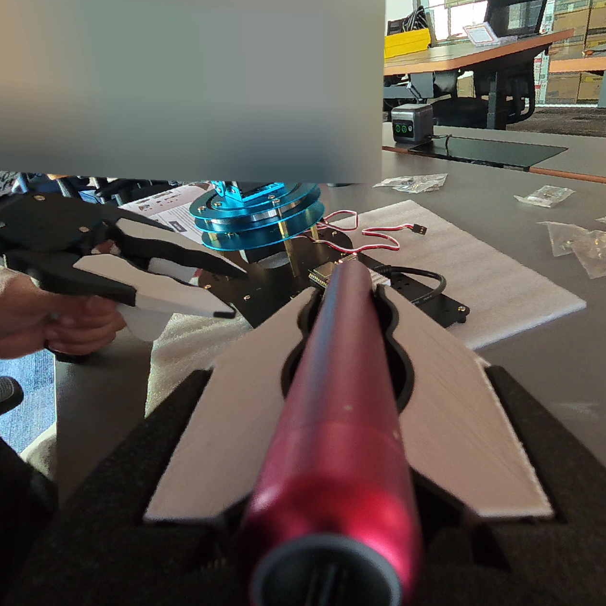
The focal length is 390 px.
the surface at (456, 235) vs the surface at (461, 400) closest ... The surface at (461, 400)
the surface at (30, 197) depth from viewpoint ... 12.1 inches
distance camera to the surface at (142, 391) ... 11.8 inches
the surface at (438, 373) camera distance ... 3.5 inches
